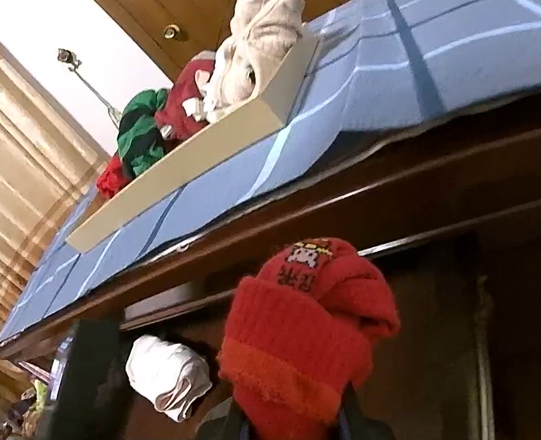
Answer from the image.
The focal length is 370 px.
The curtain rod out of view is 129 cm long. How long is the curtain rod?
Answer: The curtain rod is 129 cm long.
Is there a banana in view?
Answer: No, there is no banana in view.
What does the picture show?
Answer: A red cloth bundle is held near dark wooden furniture, with a white bundle behind it and a box of more bundles on a blue checked cloth above.
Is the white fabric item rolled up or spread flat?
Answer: It is rolled up in a bundle.
How far is the spot at column 192, row 0 from where the picture was taken?
Answer: About 49.0 inches
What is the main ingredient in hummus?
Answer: Chickpeas
please estimate depth for the blue checked cloth at column 495, row 45
Answer: About 6.6 inches
